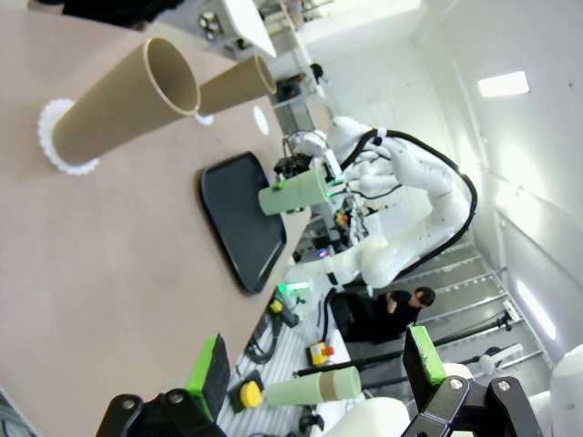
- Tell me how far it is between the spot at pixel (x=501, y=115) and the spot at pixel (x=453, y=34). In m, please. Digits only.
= 1.14
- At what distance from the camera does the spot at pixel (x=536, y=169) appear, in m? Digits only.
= 2.47
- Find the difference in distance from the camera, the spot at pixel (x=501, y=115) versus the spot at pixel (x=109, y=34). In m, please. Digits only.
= 2.39
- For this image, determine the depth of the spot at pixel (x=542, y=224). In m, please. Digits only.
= 2.54
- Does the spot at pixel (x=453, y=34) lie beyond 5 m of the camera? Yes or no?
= No
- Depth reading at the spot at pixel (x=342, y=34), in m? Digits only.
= 3.49
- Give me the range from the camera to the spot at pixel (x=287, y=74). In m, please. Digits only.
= 4.19
